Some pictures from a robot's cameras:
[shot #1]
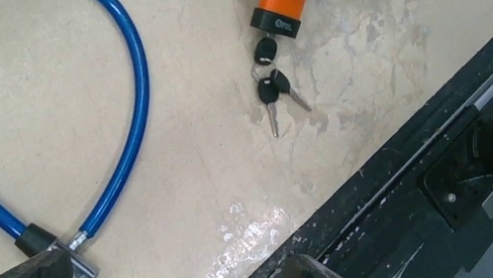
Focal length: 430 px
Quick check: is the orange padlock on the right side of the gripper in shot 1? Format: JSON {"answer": true}
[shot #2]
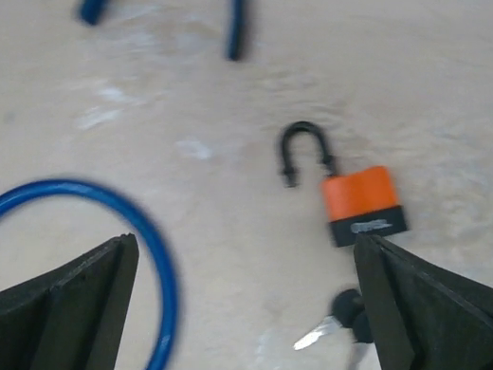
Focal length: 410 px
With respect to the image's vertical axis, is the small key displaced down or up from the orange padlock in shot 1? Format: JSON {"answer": "down"}
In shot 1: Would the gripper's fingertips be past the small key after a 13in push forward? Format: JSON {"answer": true}
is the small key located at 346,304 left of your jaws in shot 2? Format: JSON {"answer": false}
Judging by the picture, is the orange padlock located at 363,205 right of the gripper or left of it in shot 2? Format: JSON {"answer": "right"}
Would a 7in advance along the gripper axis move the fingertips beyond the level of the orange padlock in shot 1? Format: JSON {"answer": false}
